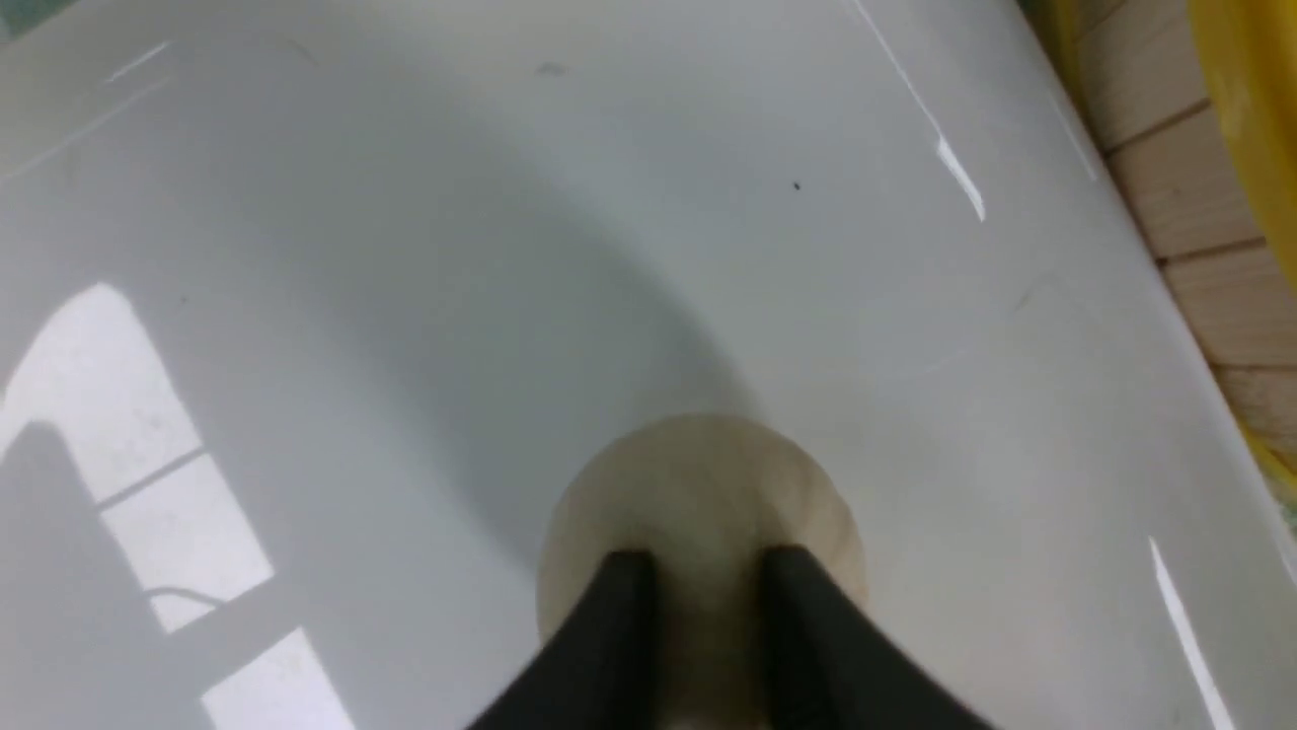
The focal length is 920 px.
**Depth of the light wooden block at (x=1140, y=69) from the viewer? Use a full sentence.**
Seen from the camera, the light wooden block at (x=1140, y=69) lies at a depth of 0.120 meters.

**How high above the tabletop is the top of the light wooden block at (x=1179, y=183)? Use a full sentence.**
Measured up from the tabletop, the highest point of the light wooden block at (x=1179, y=183) is at 0.043 meters.

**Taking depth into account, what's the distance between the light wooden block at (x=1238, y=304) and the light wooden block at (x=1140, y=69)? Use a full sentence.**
Taking depth into account, the light wooden block at (x=1238, y=304) and the light wooden block at (x=1140, y=69) are 0.034 meters apart.

